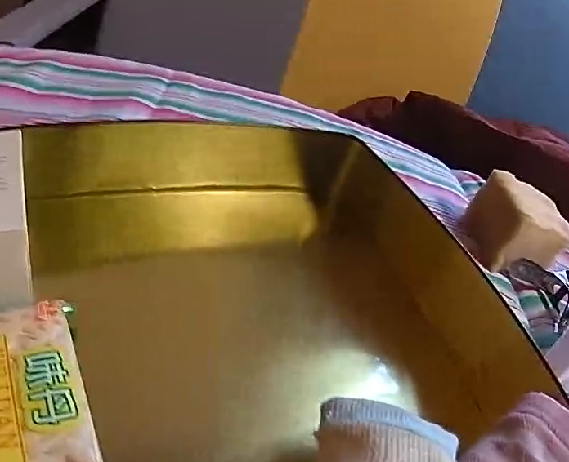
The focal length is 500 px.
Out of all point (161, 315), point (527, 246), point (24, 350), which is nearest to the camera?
point (24, 350)

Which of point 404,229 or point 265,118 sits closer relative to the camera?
point 404,229

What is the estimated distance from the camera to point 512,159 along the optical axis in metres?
0.61

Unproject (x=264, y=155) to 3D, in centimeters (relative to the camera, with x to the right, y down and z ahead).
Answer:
(-1.2, -4.9, 32.6)

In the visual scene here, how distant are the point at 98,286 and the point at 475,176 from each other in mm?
456

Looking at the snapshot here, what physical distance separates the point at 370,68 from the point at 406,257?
767 mm

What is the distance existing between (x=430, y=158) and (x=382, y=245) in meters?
0.24

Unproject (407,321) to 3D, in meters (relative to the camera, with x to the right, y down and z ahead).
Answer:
(0.073, 0.050, 0.289)

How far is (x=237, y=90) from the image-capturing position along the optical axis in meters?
0.49

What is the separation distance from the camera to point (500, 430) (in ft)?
0.62

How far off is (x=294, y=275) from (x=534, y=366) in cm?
14.0

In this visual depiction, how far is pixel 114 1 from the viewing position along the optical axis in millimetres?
893

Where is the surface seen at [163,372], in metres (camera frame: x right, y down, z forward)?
(-0.052, 0.061, 0.206)

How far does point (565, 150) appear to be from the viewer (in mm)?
562

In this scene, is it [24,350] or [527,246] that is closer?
[24,350]

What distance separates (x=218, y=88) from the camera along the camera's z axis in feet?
1.57

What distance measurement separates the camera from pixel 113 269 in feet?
0.80

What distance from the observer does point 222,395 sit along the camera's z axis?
0.681 ft

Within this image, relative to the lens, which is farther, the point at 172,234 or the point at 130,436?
the point at 172,234

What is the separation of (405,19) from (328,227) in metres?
0.77

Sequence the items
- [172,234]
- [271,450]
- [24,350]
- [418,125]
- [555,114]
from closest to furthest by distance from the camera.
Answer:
[24,350] → [271,450] → [172,234] → [418,125] → [555,114]

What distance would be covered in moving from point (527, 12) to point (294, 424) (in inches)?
42.84

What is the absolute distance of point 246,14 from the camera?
0.92 m
